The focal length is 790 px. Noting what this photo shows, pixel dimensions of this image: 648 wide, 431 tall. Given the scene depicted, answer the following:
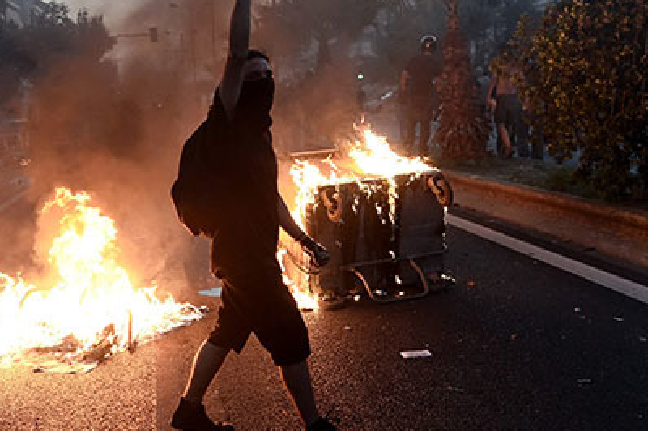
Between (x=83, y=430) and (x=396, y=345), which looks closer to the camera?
(x=83, y=430)

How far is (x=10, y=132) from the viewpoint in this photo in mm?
27775

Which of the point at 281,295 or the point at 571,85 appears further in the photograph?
the point at 571,85

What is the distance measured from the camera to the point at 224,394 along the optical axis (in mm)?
4004

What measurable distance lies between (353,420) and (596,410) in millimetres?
1108

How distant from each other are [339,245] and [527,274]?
64.3 inches

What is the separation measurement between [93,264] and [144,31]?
43.6 meters

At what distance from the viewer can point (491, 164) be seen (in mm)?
12779

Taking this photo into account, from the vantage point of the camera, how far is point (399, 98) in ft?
48.3

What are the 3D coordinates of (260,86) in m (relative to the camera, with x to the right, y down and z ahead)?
(-0.26, -0.52, 3.17)

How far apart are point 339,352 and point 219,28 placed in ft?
161

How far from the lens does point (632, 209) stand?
7514mm

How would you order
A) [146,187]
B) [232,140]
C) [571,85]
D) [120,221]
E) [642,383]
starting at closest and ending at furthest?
[232,140], [642,383], [571,85], [120,221], [146,187]

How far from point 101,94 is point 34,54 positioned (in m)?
18.5

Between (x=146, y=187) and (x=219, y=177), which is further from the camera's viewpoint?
(x=146, y=187)

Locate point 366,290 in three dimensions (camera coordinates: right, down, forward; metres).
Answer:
(0.30, 0.54, 5.73)

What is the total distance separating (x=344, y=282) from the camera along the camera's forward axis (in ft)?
18.7

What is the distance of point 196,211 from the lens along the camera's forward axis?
3.34 m

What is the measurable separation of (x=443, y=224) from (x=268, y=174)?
2739 millimetres

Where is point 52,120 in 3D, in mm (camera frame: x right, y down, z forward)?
(-6741, -2366, 19096)

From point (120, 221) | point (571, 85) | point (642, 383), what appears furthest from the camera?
point (120, 221)

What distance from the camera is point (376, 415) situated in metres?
3.71

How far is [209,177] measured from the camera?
3.30 meters
